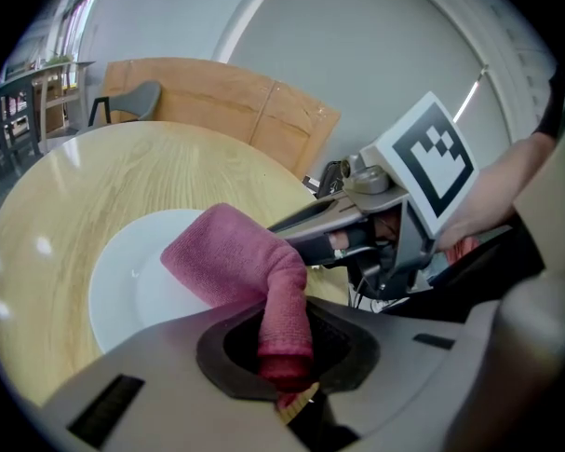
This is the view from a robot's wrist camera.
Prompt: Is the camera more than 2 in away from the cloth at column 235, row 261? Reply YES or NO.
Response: YES.

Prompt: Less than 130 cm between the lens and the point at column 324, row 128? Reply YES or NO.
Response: YES.

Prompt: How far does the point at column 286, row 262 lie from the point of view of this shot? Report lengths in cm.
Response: 10.8

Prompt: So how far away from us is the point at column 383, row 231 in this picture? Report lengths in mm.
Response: 96

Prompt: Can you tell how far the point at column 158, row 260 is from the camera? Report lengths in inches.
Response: 3.8

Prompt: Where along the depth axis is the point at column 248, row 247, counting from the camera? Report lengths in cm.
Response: 11.0

